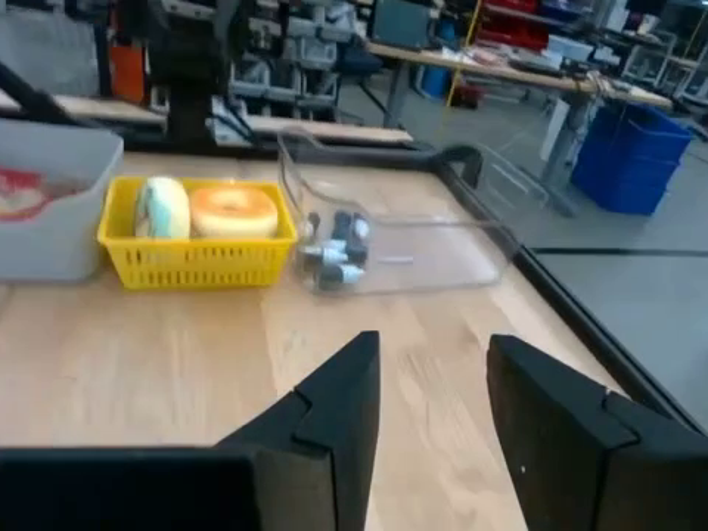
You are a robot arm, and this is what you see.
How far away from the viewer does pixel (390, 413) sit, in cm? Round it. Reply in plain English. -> Along the camera's viewing axis, pixel (390, 413) is 35 cm out.
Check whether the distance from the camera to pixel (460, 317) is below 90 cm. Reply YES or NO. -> YES.
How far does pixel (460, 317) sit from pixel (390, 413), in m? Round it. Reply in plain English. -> The straight-line distance between pixel (390, 413) and pixel (460, 317) is 0.15 m.
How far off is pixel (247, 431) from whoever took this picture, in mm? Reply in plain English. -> The z-distance from the camera to pixel (247, 431) is 64 mm.
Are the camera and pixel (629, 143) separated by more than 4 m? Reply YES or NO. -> NO.
